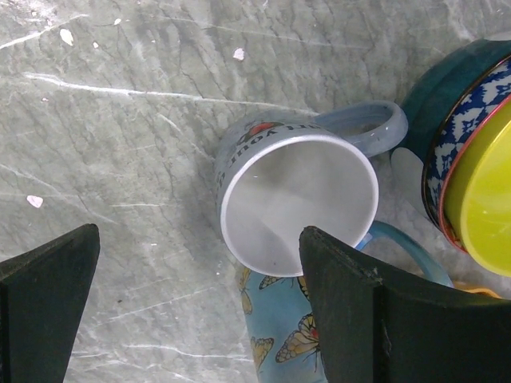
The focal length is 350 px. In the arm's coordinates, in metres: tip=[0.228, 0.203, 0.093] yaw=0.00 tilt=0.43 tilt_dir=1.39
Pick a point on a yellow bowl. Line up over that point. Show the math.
Yellow bowl: pixel (506, 191)
Where the gripper would land: (193, 162)
Gap right in the picture ≈ 0.178 m
Gap up in the picture ≈ -0.005 m
Picture right, in the arm's axes = (cos(yaw), sin(yaw)) = (cos(0.00), sin(0.00)) = (1.000, 0.000)
Picture up, in the arm's axes = (-sin(yaw), cos(yaw)) = (0.000, 1.000)
Move = gap right × picture right + gap up × picture up = 0.178 × (1.000, 0.000) + (-0.005) × (0.000, 1.000) = (0.178, -0.005) m
New position = tip + move = (0.228, 0.203) + (0.178, -0.005) = (0.406, 0.198) m
Distance to move = √(0.178² + (-0.005)²) = 0.178 m
Lined up before the move (within 0.02 m)? 0.178 ≥ 0.02, so no
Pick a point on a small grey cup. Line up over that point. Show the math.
Small grey cup: pixel (299, 204)
Where the gripper would land: (193, 162)
Gap right in the picture ≈ 0.054 m
Gap up in the picture ≈ -0.004 m
Picture right, in the arm's axes = (cos(yaw), sin(yaw)) = (cos(0.00), sin(0.00)) = (1.000, 0.000)
Picture up, in the arm's axes = (-sin(yaw), cos(yaw)) = (0.000, 1.000)
Move = gap right × picture right + gap up × picture up = 0.054 × (1.000, 0.000) + (-0.004) × (0.000, 1.000) = (0.054, -0.004) m
New position = tip + move = (0.228, 0.203) + (0.054, -0.004) = (0.282, 0.199) m
Distance to move = √(0.054² + (-0.004)²) = 0.054 m
Lined up before the move (within 0.02 m)? 0.054 ≥ 0.02, so no
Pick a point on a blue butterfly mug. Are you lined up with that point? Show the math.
Blue butterfly mug: pixel (283, 335)
Where the gripper would land: (193, 162)
Gap right in the picture ≈ 0.045 m
Gap up in the picture ≈ -0.073 m
Picture right, in the arm's axes = (cos(yaw), sin(yaw)) = (cos(0.00), sin(0.00)) = (1.000, 0.000)
Picture up, in the arm's axes = (-sin(yaw), cos(yaw)) = (0.000, 1.000)
Move = gap right × picture right + gap up × picture up = 0.045 × (1.000, 0.000) + (-0.073) × (0.000, 1.000) = (0.045, -0.073) m
New position = tip + move = (0.228, 0.203) + (0.045, -0.073) = (0.273, 0.130) m
Distance to move = √(0.045² + (-0.073)²) = 0.086 m
Lined up (within 0.02 m)? 0.086 ≥ 0.02, so no
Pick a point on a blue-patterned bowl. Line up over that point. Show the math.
Blue-patterned bowl: pixel (462, 120)
Where the gripper would land: (193, 162)
Gap right in the picture ≈ 0.118 m
Gap up in the picture ≈ 0.043 m
Picture right, in the arm's axes = (cos(yaw), sin(yaw)) = (cos(0.00), sin(0.00)) = (1.000, 0.000)
Picture up, in the arm's axes = (-sin(yaw), cos(yaw)) = (0.000, 1.000)
Move = gap right × picture right + gap up × picture up = 0.118 × (1.000, 0.000) + 0.043 × (0.000, 1.000) = (0.118, 0.043) m
New position = tip + move = (0.228, 0.203) + (0.118, 0.043) = (0.346, 0.246) m
Distance to move = √(0.118² + 0.043²) = 0.126 m
Lined up before the move (within 0.02 m)? 0.126 ≥ 0.02, so no
